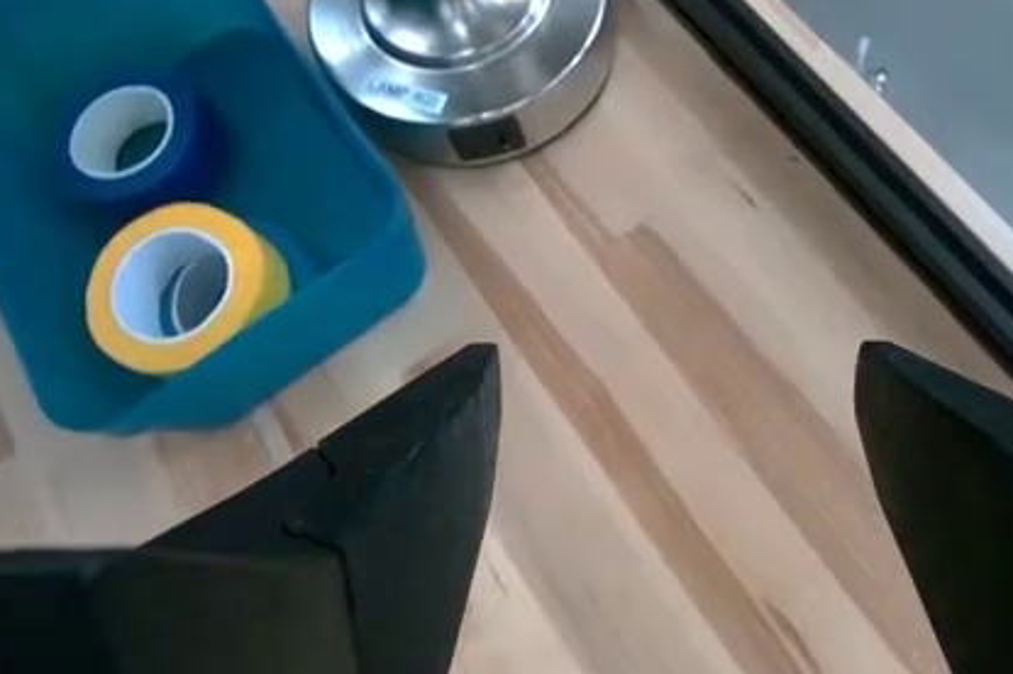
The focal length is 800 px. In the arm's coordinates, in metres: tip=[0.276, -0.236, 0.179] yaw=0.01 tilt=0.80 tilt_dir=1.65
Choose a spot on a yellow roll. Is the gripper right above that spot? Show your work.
Yellow roll: at (186, 235)
Going straight down, the gripper lands at: (686, 521)
Gap right in the picture ≈ -0.171 m
Gap up in the picture ≈ 0.089 m
Picture right, in the arm's axes = (cos(yaw), sin(yaw)) = (cos(0.01), sin(0.01)) = (1.000, 0.010)
Picture up, in the arm's axes = (-sin(yaw), cos(yaw)) = (-0.010, 1.000)
Move = gap right × picture right + gap up × picture up = -0.171 × (1.000, 0.010) + 0.089 × (-0.010, 1.000) = (-0.172, 0.087) m
Target = tip + move = (0.276, -0.236) + (-0.172, 0.087) = (0.104, -0.149) m
Length of the move = √((-0.172)² + 0.087²) = 0.193 m
Lined up (within 0.02 m)? 0.193 ≥ 0.02, so no
